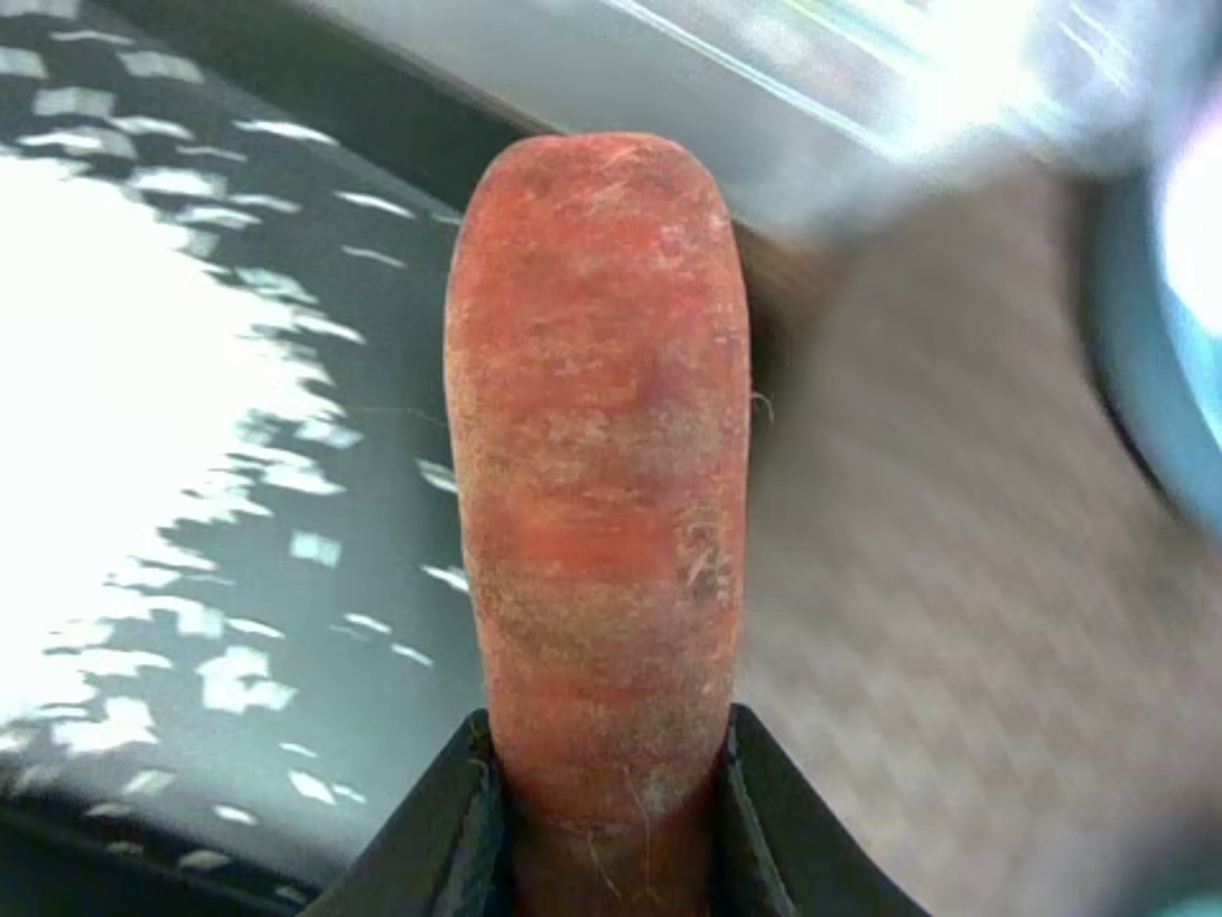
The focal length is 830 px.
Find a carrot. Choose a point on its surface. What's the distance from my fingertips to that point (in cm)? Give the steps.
Where the fingertips would meet: pixel (588, 753), depth ≈ 9.5 cm
Carrot: pixel (599, 317), depth ≈ 6.9 cm
Forward = object depth - fingertip depth = 6.9 - 9.5 = -2.6 cm
Right of the fingertips ≈ 0.1 cm
Down from the fingertips ≈ -4.6 cm
Straight-line distance = √(forward² + right² + down²) = √((-2.6)² + 0.1² + (-4.6)²) = 5.3 cm
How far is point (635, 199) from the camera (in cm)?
7.1
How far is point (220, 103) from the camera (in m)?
0.191
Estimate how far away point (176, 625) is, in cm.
18.2
